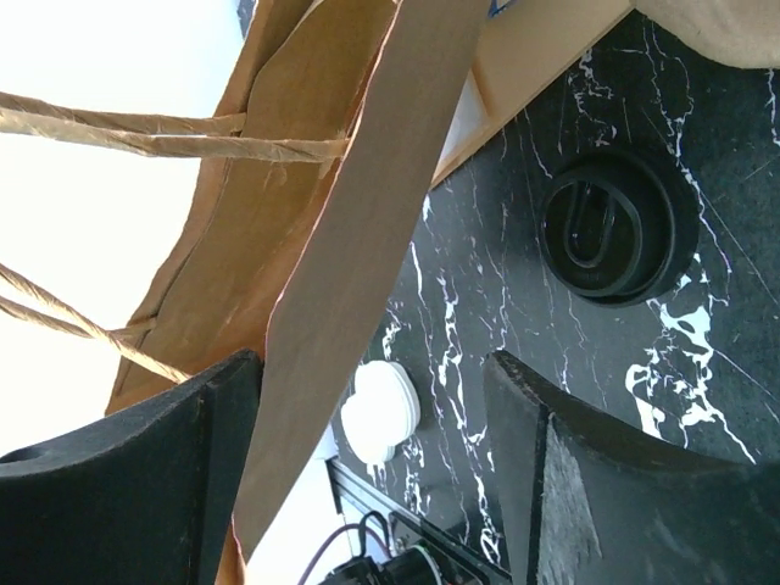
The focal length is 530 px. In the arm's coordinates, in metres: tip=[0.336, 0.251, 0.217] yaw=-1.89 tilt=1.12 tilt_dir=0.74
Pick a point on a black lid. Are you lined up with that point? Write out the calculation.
Black lid: pixel (622, 216)
Where the gripper would land, going straight down: (758, 249)
Offset right in the picture ~ -0.052 m
Offset up in the picture ~ 0.007 m
Picture right, in the arm's axes = (cos(yaw), sin(yaw)) = (cos(-1.89), sin(-1.89)) = (-0.314, -0.949)
Picture up, in the arm's axes = (-sin(yaw), cos(yaw)) = (0.949, -0.314)
Move = offset right * picture right + offset up * picture up = -0.052 * (-0.314, -0.949) + 0.007 * (0.949, -0.314) = (0.023, 0.047) m
New position = tip + move = (0.336, 0.251) + (0.023, 0.047) = (0.359, 0.298) m
Length of the move = sqrt(0.023**2 + 0.047**2) = 0.052 m
Lined up (within 0.02 m)? 0.052 >= 0.02, so no
